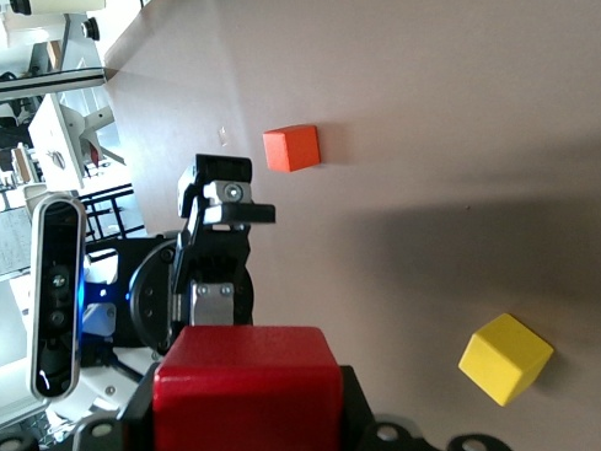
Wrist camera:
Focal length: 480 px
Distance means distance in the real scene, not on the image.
- What is the direct line distance between the spot at (343, 400) and the spot at (261, 156)?
- approx. 60.8 cm
- The spot at (343, 400) or the spot at (384, 167), which one's closer?
- the spot at (343, 400)
- distance camera the spot at (267, 177)
- approx. 72.2 cm
- Depth to the spot at (577, 256), please.
- approx. 36.6 cm
- The spot at (192, 312) is less than 10 cm from camera, true? Return a boolean.
- false
- What is the depth value of the spot at (140, 20)?
- approx. 97.0 cm
- Range to the spot at (261, 156)?
- approx. 71.7 cm
